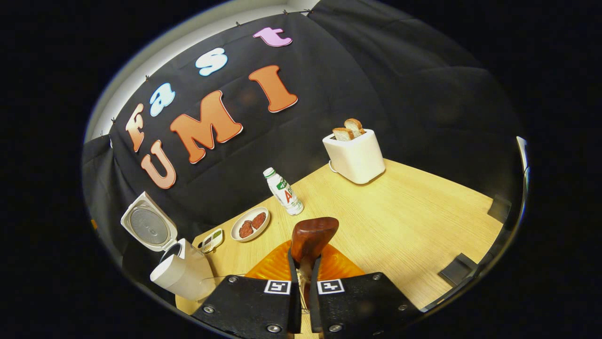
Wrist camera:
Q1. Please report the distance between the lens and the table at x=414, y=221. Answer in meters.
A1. roughly 0.222 meters

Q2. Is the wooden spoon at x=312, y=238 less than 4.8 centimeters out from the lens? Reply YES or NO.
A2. NO

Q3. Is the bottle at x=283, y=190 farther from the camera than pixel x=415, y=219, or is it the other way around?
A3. the bottle at x=283, y=190

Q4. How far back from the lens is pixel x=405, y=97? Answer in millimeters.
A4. roughly 524 millimeters

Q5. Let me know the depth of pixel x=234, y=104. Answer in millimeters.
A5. roughly 619 millimeters

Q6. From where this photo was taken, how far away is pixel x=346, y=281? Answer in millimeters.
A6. roughly 61 millimeters

